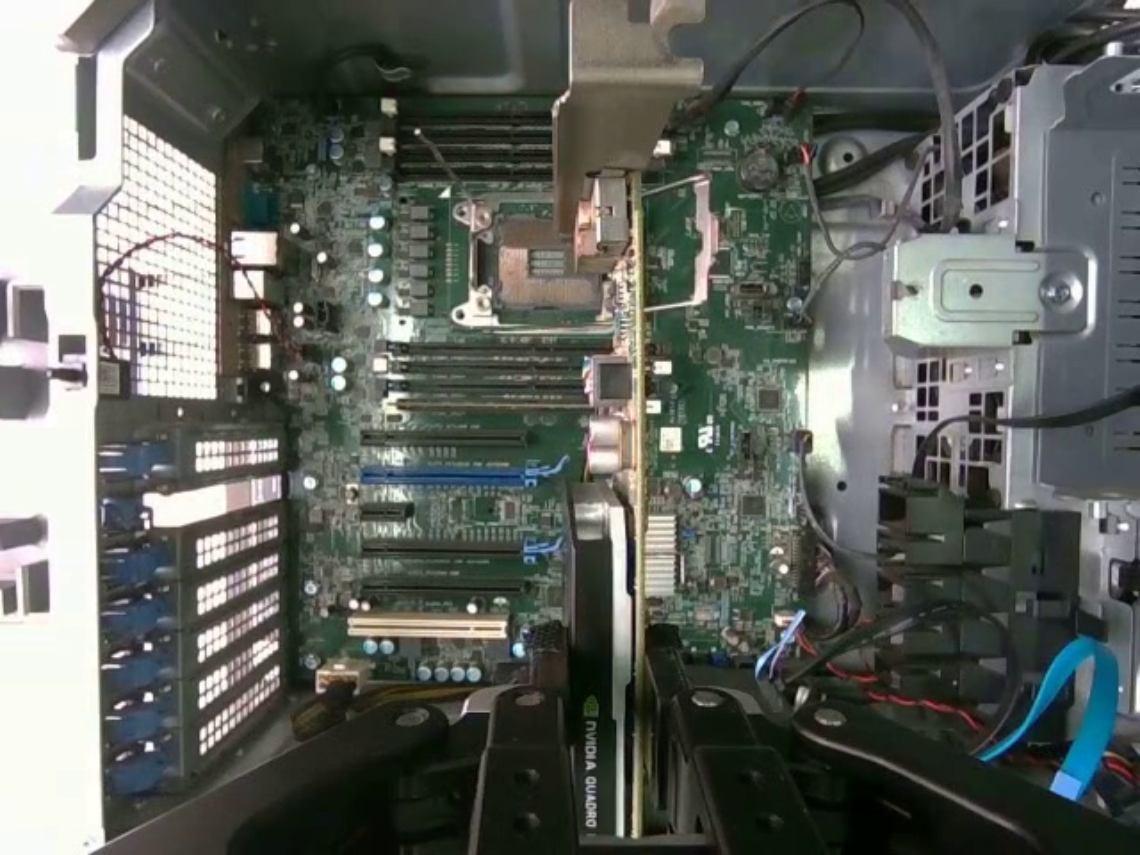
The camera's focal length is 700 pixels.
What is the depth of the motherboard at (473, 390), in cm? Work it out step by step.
True size ≈ 28.3 cm
Edges: (287, 390), (804, 390)
Size in the image = 804 - 287 = 517 px
Depth = focal length · true size / size in the image = 700 · 28.3 / 517 = 38.3 cm
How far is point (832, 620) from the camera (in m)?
0.385
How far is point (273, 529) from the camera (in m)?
0.369
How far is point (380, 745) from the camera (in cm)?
9.3
